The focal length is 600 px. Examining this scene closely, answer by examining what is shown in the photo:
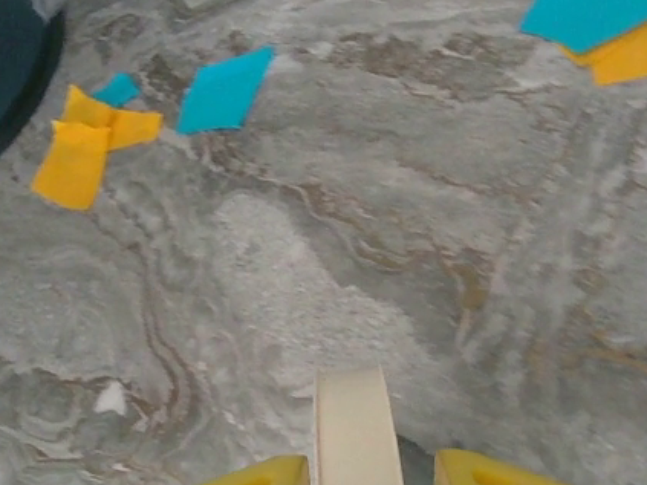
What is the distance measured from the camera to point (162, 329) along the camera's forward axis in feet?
1.078

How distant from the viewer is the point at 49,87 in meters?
0.487

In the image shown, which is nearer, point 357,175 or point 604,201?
point 604,201

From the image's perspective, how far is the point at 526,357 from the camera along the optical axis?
237 millimetres

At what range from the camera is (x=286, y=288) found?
0.304 meters

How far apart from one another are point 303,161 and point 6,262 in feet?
0.736

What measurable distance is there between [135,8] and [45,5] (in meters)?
0.085

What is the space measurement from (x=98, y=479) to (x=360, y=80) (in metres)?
0.254

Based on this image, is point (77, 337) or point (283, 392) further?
point (77, 337)

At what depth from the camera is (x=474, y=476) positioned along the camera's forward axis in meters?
0.080

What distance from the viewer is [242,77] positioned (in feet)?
1.279

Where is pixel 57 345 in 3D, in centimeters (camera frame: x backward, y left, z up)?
(-36.0, 15.6, -6.0)

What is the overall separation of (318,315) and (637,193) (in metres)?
0.153

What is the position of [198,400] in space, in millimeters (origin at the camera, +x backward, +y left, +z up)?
(-299, 62, -78)

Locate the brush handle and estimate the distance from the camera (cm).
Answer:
[360,455], 15.6 cm

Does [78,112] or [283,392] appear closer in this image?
[283,392]

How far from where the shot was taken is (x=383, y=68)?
34.0cm

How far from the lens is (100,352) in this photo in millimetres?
342
